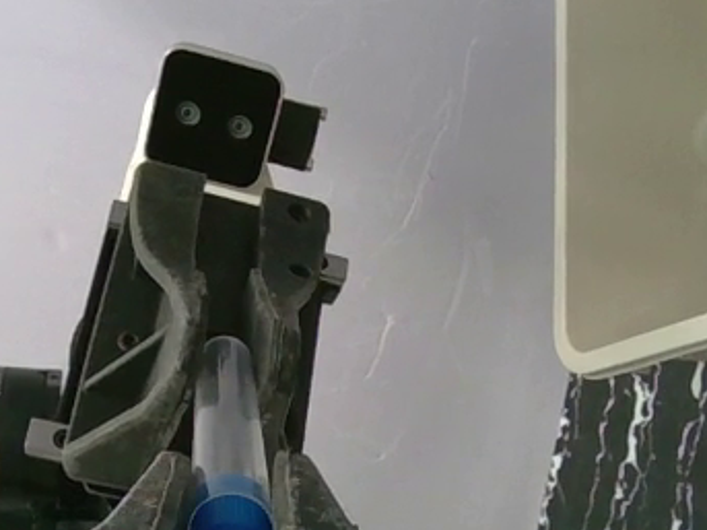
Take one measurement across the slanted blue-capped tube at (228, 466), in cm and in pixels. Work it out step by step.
Actual size ≈ 1.1 cm
Edge pixels: (196, 466), (266, 466)
Size in the image = 266 - 196 = 70 px
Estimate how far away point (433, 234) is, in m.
0.740
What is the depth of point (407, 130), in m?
0.719
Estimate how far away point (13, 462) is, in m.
0.314
